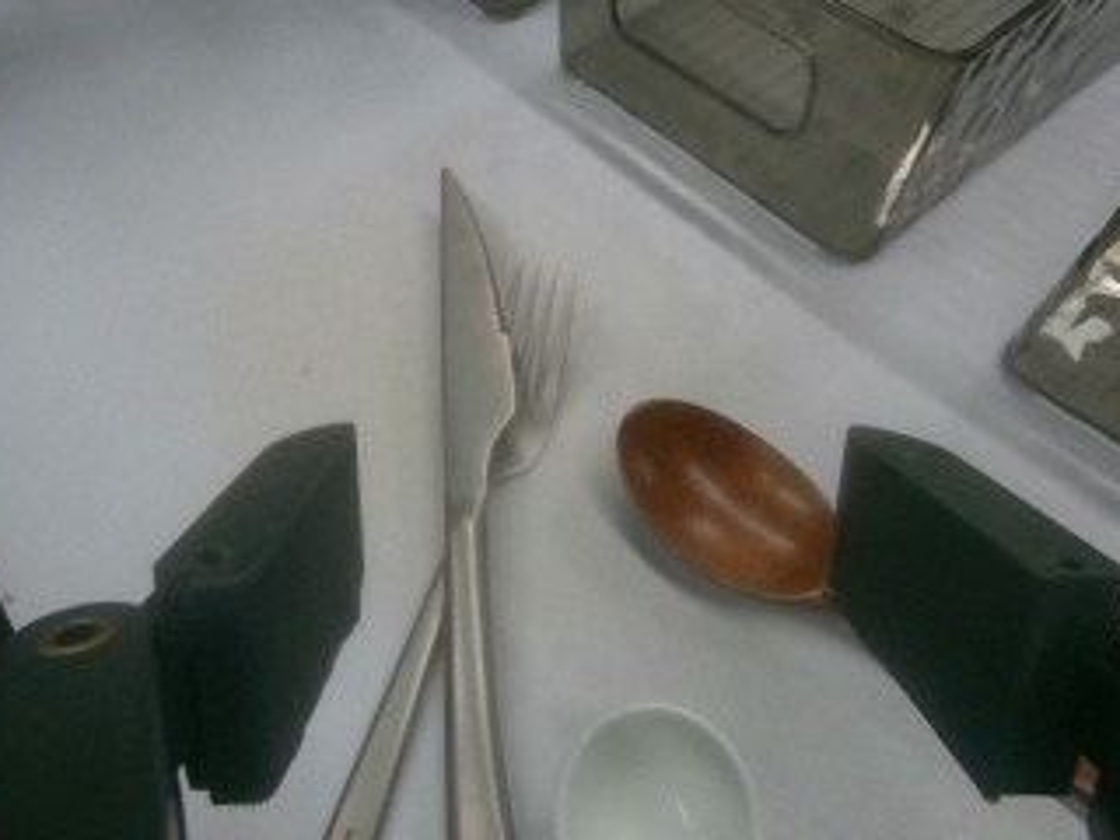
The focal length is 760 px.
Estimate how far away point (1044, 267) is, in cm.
24.8
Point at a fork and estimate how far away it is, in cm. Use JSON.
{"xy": [537, 316], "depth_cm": 24.6}
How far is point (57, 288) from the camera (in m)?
0.259
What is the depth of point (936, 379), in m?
0.229
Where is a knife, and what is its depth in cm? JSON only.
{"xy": [474, 341], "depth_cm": 22.1}
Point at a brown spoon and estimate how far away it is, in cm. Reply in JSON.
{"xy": [733, 505], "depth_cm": 19.0}
